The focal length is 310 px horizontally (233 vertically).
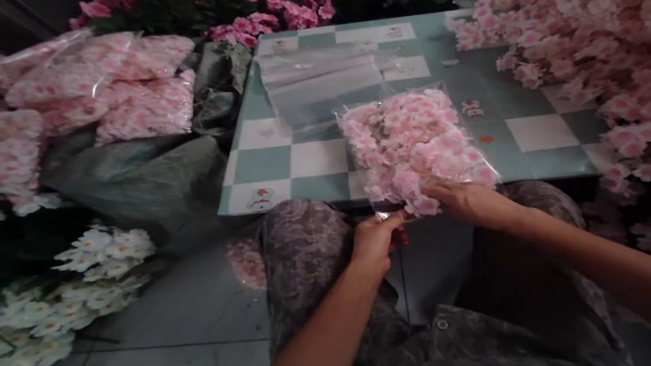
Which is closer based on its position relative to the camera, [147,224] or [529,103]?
[529,103]

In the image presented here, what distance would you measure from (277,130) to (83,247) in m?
0.536

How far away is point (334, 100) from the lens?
2.160 ft

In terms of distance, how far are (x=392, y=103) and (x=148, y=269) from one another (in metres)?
0.942

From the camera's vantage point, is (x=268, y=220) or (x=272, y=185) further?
(x=272, y=185)

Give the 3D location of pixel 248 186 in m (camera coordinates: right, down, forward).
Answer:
(-0.129, 0.006, 0.590)

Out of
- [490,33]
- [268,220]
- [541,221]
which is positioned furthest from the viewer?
[490,33]

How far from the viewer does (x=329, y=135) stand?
619 millimetres

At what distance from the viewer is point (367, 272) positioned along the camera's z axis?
14.96 inches

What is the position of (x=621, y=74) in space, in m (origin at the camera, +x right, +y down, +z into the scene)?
(0.537, -0.262, 0.456)

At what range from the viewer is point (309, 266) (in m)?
0.419

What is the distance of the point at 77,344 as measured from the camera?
1.032m

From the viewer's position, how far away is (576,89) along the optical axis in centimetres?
48.1

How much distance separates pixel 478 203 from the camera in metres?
0.366

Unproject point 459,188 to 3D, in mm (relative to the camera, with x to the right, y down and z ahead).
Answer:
(178, 11, 391)

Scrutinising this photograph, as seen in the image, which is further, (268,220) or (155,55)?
(155,55)

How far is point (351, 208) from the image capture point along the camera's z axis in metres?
0.522

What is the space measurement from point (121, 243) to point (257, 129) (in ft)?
1.598

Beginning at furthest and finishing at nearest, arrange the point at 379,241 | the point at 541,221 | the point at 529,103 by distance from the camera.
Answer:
the point at 529,103
the point at 379,241
the point at 541,221

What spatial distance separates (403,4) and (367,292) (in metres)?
1.234

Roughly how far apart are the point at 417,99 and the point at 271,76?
37.8cm

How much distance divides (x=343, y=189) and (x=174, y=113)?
17.78 inches

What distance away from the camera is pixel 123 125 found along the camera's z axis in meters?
0.746
